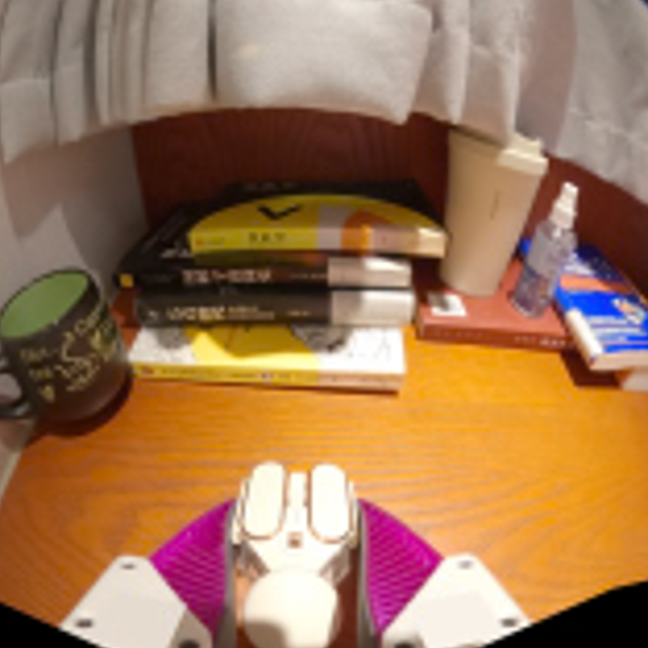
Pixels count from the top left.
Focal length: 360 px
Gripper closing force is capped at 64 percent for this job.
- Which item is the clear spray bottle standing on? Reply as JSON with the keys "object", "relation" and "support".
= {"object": "clear spray bottle", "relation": "on", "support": "reddish-brown book"}
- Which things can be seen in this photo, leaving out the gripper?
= There is a dark mug, a stack of books, a pale tumbler, a clear spray bottle, more books on the right and light fabric, all at a wooden surface.
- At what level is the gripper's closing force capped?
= 64 percent
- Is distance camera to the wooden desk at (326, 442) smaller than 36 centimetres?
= Yes.
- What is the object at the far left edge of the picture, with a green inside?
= A dark mug
